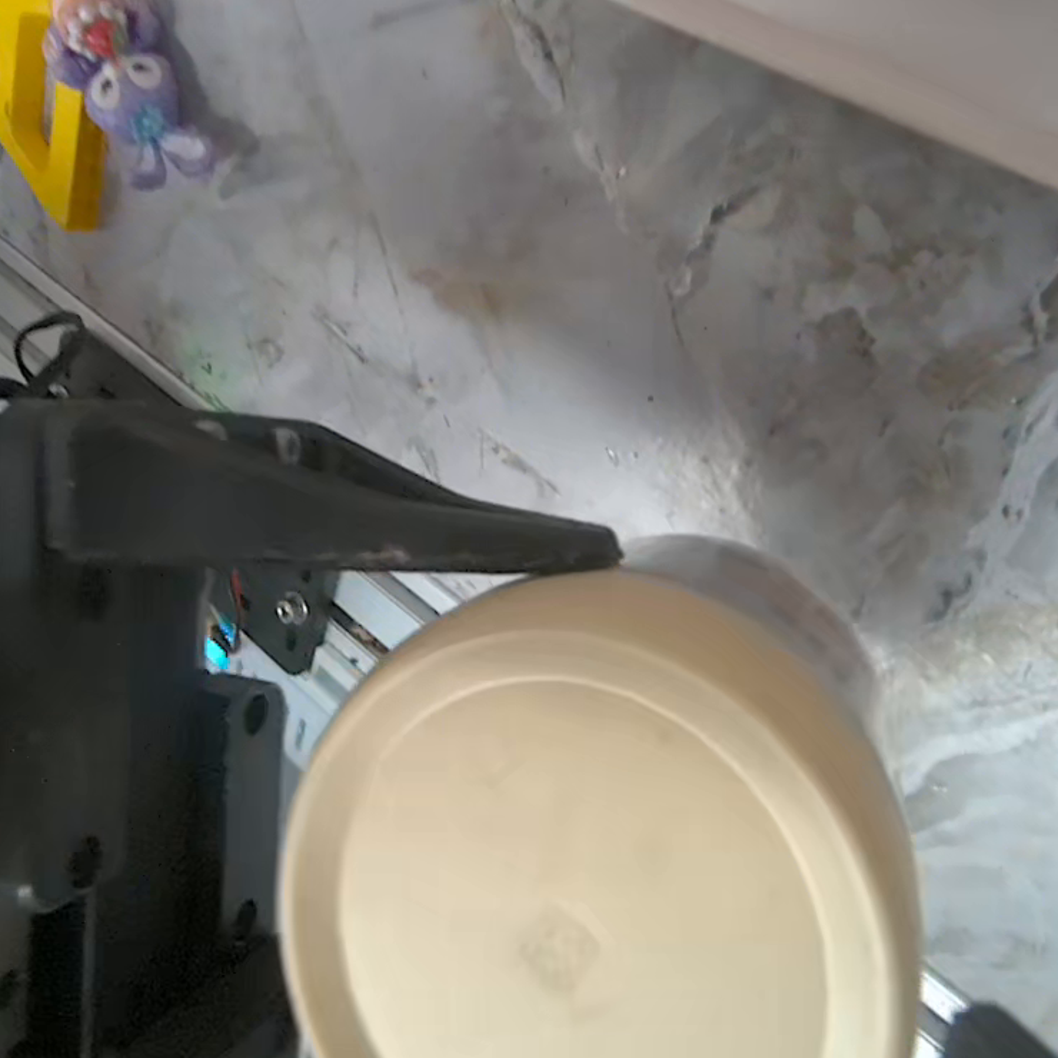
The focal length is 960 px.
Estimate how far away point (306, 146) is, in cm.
36.0
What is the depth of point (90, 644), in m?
0.145
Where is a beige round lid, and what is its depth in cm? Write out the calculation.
Pixel: (602, 917)
Opposite edges: (283, 936), (917, 936)
Size in pixels = 917 - 283 = 634 px
Actual size: about 7.5 cm
Depth = focal length * actual size / size in pixels = 960 * 7.5 / 634 = 11.4 cm
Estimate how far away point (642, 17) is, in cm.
27.1
